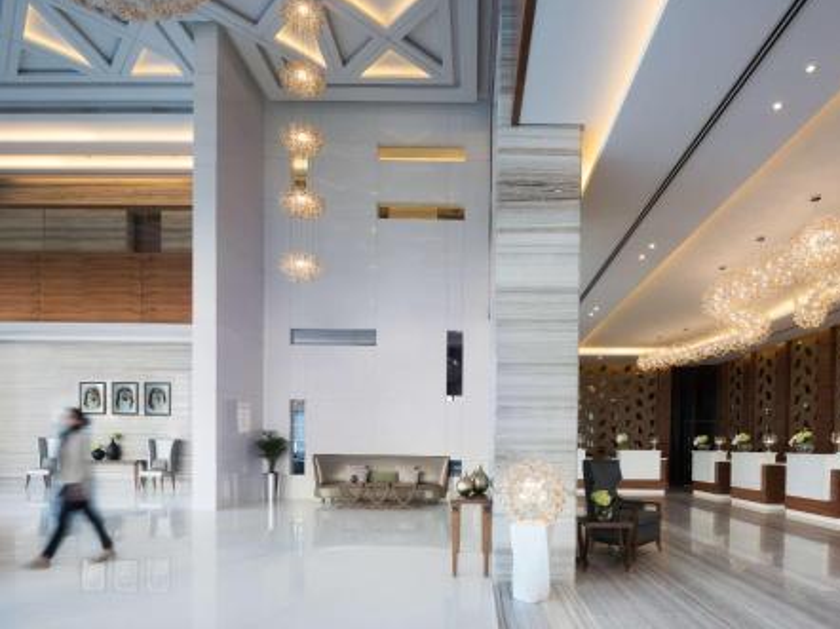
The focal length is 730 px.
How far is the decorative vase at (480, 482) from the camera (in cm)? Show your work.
Opposite edges: (480, 465), (480, 495)
Actual span ≈ 28.8 cm
Span in the image = 495 - 465 = 30 px
Depth = focal length × actual span / span in the image = 730 × 28.8 / 30 = 700.8 cm
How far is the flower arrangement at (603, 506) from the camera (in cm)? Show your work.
Opposite edges: (601, 489), (601, 520)
Actual span ≈ 31.2 cm
Span in the image = 520 - 489 = 31 px
Depth = focal length × actual span / span in the image = 730 × 31.2 / 31 = 734.7 cm
